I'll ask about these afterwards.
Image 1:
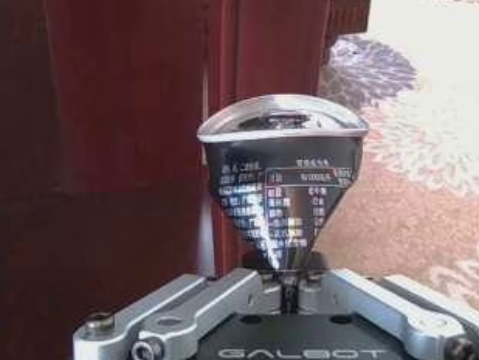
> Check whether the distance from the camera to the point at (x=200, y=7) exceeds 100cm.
No
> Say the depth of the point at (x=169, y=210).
79.0cm
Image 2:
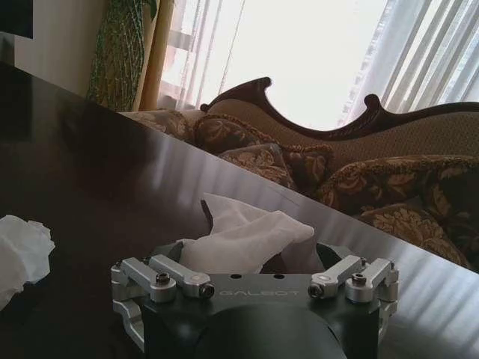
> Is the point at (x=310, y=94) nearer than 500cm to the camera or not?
Yes
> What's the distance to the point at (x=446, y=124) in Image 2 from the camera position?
127.8cm
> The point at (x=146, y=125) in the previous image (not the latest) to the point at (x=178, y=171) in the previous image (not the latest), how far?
8.7cm
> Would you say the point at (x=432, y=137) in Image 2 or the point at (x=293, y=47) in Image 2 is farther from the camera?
The point at (x=293, y=47) in Image 2
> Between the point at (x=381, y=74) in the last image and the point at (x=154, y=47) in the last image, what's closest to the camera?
The point at (x=381, y=74) in the last image
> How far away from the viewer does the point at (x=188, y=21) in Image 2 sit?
236.6cm
